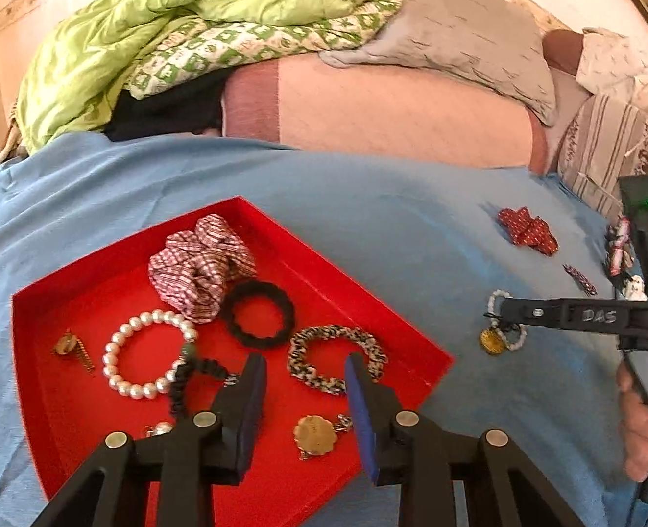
> What's the 3D distance the surface at <129, 305> to the surface at <367, 437>, in mm? A rough figure will do. Just the number.
206
> What's the 3D distance the surface at <326, 350> to the surface at <118, 358>, in mm? A rough figure will do. Just the number.
146
> What's the 3D distance the surface at <307, 275> to the surface at <114, 283>, in mm? A rough figure will do. Just the number.
167
> ok so the surface at <114, 283> and the surface at <367, 437>, which one is further away from the camera in this shot
surface at <114, 283>
> So is the surface at <307, 275> further from the camera than 100 mm, would you say?
yes
